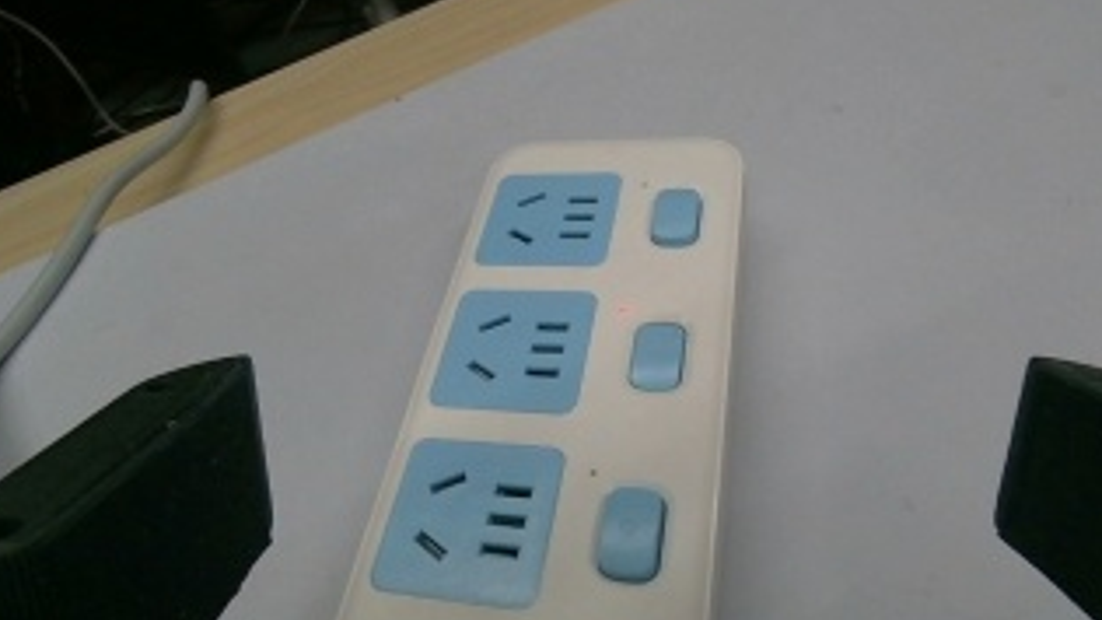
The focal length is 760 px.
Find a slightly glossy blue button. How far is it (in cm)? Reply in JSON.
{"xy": [631, 523], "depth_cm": 14.3}
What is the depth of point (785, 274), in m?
0.209
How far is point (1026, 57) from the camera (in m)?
0.244
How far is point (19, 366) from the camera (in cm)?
24.4
